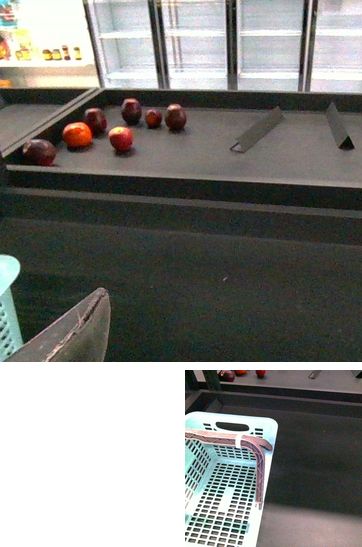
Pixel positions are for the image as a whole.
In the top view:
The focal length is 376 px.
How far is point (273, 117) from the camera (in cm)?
138.8
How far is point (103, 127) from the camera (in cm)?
131.4
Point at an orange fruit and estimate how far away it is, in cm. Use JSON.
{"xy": [77, 133], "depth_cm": 120.2}
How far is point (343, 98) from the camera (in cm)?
146.0
